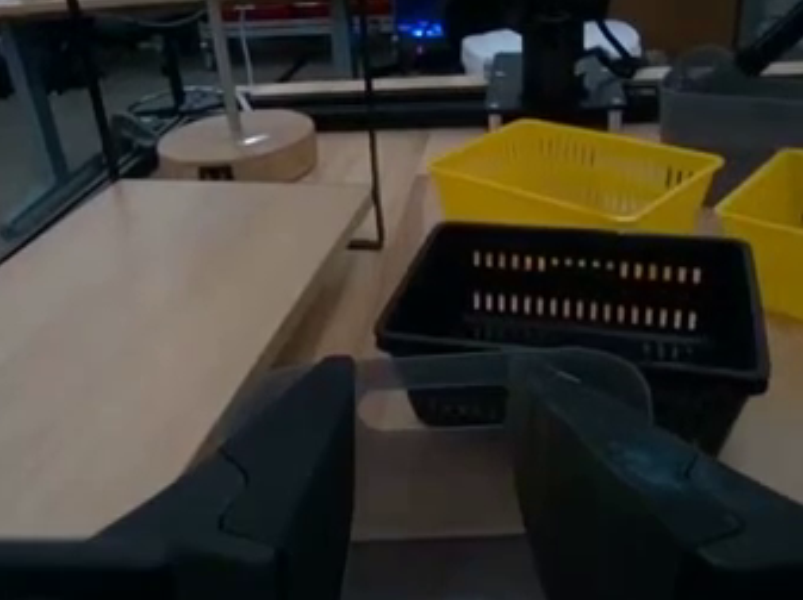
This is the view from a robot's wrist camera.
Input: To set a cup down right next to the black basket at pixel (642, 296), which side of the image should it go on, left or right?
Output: right
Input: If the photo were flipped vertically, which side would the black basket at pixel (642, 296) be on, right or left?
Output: right
